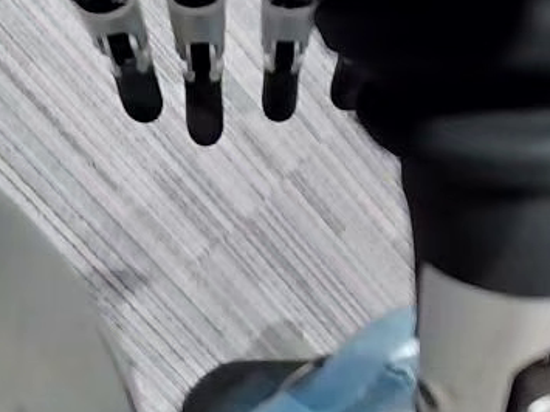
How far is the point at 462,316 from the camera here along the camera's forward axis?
70mm

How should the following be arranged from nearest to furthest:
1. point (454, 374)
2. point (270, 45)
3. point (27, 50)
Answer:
point (454, 374) → point (270, 45) → point (27, 50)

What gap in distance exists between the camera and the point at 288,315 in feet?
2.083

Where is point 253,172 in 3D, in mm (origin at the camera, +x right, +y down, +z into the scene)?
(-32, -47, 662)

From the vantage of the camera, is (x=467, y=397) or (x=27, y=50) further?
(x=27, y=50)

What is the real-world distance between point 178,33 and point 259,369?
1.684 feet

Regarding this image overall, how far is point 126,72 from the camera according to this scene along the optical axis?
15.5 cm

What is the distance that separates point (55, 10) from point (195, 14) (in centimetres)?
55.6

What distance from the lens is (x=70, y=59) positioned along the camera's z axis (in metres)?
0.576

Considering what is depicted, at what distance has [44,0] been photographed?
57.7 centimetres

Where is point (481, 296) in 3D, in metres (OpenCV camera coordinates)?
(0.028, 0.013, 0.066)

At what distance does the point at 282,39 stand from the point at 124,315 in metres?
0.464

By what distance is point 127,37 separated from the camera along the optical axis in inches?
5.49

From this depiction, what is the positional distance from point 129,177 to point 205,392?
28.0 cm

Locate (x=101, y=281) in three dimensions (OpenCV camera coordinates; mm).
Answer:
(-204, 88, 532)

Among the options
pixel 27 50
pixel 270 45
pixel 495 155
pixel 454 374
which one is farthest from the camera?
pixel 27 50

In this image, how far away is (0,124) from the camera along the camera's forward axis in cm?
52.0

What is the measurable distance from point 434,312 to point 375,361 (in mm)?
276

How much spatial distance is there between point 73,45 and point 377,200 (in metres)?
0.491

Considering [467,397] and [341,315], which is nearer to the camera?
[467,397]

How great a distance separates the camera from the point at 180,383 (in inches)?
21.56

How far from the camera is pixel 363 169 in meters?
0.755

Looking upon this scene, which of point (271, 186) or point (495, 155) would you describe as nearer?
point (495, 155)
